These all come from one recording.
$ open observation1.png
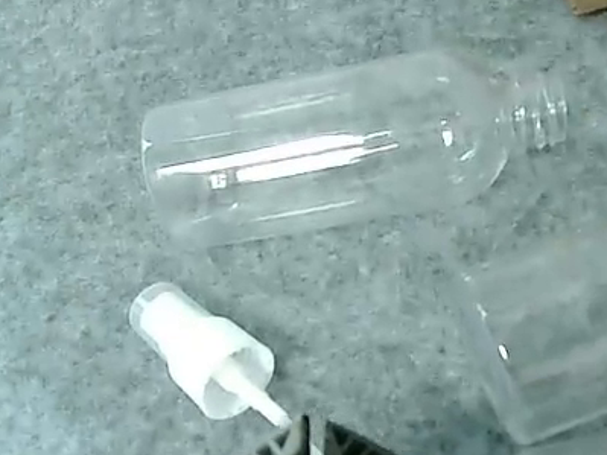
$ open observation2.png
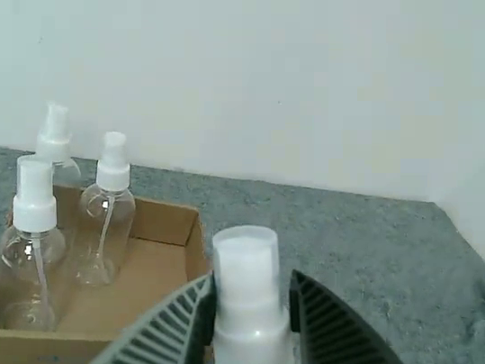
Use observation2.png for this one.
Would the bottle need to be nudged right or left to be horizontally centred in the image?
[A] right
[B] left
[A]
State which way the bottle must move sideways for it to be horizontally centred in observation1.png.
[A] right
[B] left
[B]
